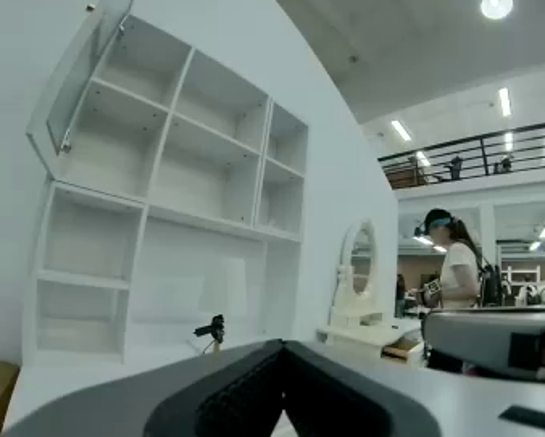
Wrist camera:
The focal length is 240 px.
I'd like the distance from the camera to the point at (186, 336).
69.8 centimeters
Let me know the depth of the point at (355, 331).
115.7 centimeters
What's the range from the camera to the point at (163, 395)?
6.0 centimeters
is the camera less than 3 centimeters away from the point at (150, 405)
No
